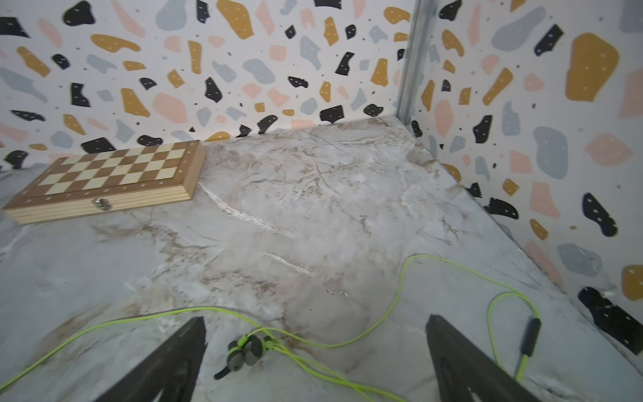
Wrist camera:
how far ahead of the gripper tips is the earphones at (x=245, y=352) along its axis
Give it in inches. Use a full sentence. The axial distance from the jaws to the earphones at (x=245, y=352) is 2.3 inches.
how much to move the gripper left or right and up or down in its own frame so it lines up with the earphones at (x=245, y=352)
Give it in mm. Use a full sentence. In the gripper frame, pointing the fingers straight at the earphones at (x=245, y=352) calls for a shift of 63 millimetres left and 112 millimetres down.
